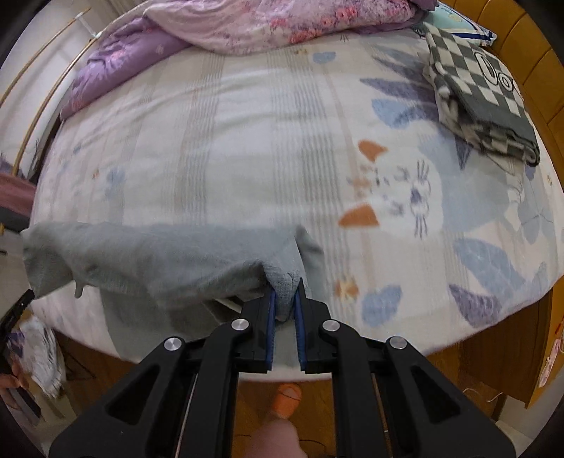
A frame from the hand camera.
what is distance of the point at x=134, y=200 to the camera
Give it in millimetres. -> 357mm.
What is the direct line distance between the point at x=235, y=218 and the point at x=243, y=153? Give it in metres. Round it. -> 0.12m.
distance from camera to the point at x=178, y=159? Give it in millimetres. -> 363mm.
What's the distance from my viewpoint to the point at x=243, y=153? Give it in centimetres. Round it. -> 35cm.
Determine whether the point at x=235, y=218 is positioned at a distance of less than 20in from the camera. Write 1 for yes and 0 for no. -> 1
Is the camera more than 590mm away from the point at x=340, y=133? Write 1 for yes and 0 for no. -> 0
